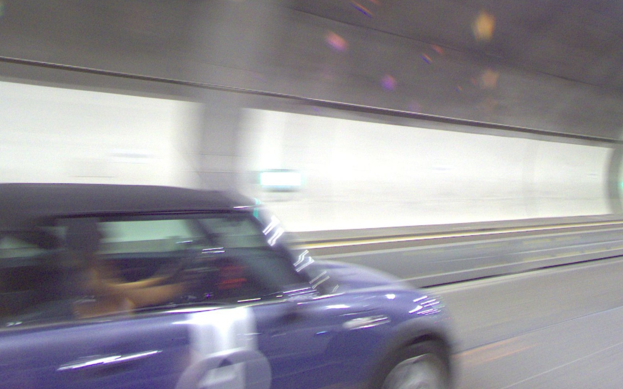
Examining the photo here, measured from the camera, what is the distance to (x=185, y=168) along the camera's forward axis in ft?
31.3

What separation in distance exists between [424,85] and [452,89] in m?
1.25

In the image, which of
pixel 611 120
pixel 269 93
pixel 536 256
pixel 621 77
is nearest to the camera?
pixel 536 256

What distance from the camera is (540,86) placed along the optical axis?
1533 cm

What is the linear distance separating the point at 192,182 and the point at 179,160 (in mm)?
561

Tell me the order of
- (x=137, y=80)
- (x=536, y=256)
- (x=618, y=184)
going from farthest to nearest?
1. (x=618, y=184)
2. (x=137, y=80)
3. (x=536, y=256)

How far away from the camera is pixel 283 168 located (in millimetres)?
10984

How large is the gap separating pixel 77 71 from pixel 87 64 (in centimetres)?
22

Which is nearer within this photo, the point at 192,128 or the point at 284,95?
the point at 192,128

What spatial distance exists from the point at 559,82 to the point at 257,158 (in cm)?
1187

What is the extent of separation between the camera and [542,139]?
17334 mm

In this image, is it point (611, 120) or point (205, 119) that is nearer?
point (205, 119)

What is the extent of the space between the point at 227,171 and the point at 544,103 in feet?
40.6

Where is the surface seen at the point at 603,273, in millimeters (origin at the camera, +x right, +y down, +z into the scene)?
(4822, 1254, 7438)

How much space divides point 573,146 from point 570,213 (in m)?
2.71

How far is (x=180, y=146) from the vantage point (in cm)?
940

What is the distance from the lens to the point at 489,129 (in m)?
15.3

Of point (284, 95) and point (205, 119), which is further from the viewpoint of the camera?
point (284, 95)

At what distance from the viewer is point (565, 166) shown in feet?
61.5

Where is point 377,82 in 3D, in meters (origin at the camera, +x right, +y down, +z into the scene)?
(1.81, -2.98, 11.78)

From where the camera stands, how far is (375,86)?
11.8 m

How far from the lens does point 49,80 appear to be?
7.68 metres

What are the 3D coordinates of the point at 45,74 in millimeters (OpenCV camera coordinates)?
(-4986, -2171, 7599)
